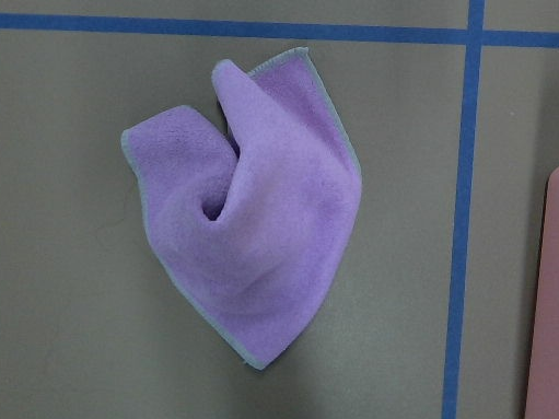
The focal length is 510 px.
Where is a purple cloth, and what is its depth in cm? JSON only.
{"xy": [251, 209], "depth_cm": 26.8}
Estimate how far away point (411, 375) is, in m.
0.351
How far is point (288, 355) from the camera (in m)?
0.354
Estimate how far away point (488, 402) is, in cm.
35.0
